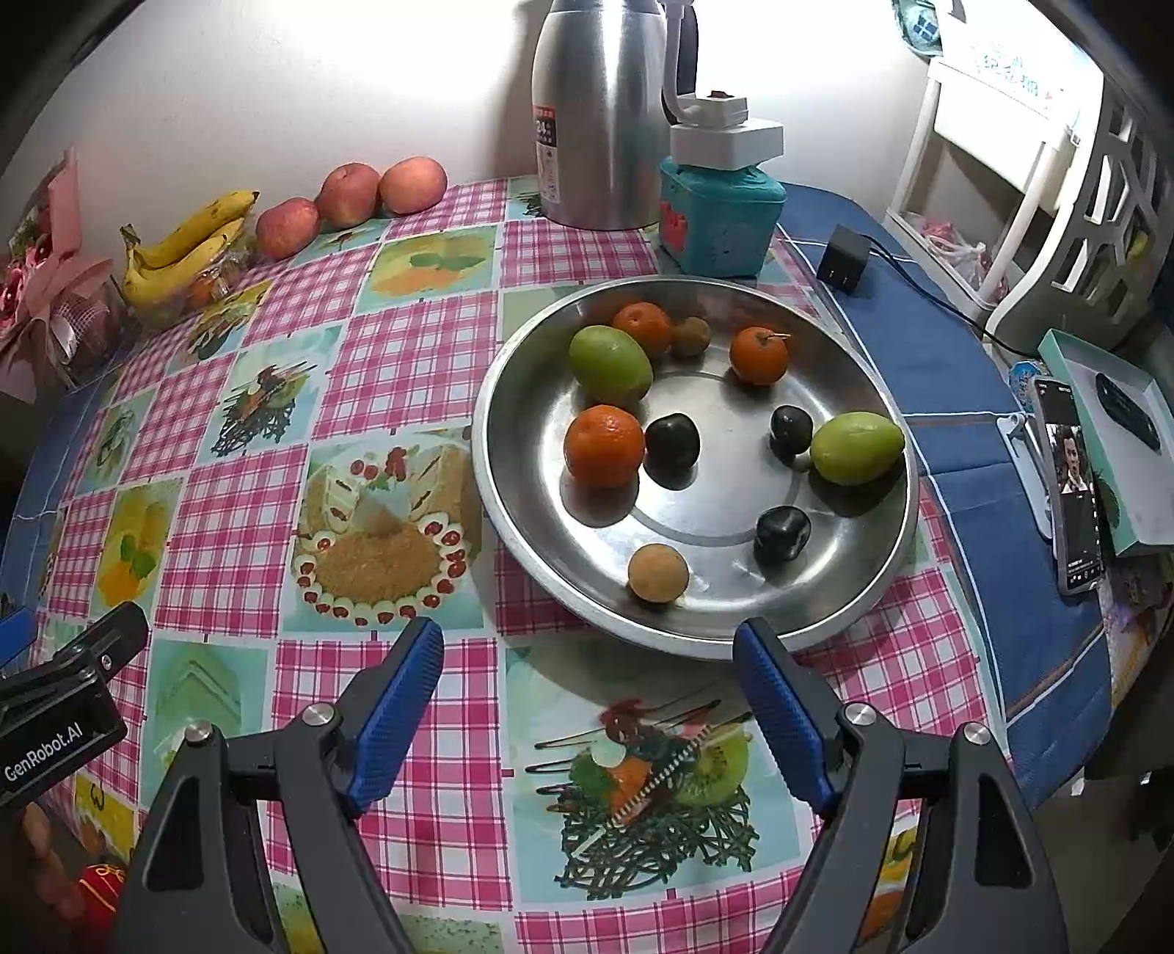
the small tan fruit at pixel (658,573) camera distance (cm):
19
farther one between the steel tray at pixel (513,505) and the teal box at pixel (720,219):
teal box
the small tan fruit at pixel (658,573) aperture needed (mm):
27
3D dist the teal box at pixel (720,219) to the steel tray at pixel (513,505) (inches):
10
